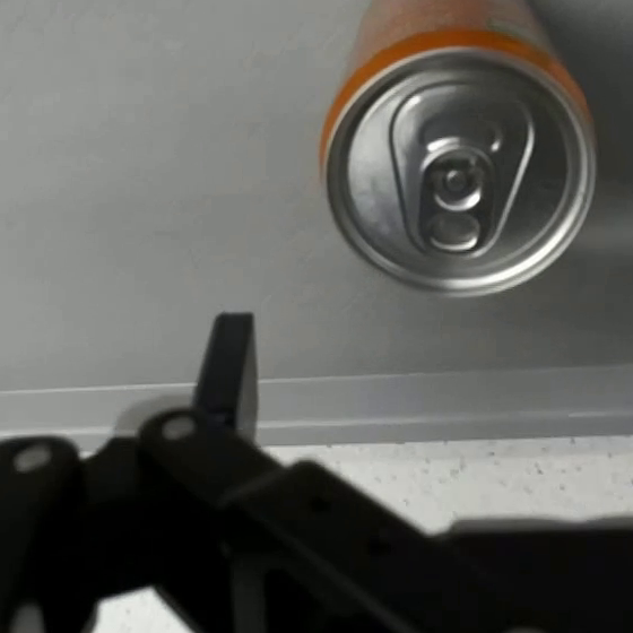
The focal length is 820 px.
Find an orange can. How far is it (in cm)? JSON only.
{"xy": [458, 140], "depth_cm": 16.1}
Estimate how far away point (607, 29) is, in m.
0.25
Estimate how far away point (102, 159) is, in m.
0.29
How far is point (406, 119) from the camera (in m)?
0.16
